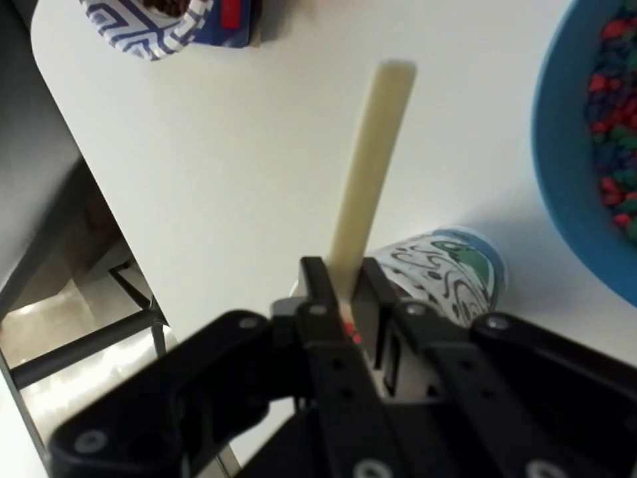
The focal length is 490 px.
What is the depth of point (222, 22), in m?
0.33
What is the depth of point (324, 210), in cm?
36.9
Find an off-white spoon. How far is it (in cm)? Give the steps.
Pixel: (370, 166)
Opposite edges: (345, 182), (381, 192)
Apparent size = √((381 − 345)² + (192 − 182)²) = 37 px
True size ≈ 1.1 cm
Depth = focal length × true size ÷ apparent size = 490 × 1.1 ÷ 37 = 14.6 cm
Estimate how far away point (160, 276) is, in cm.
54.2
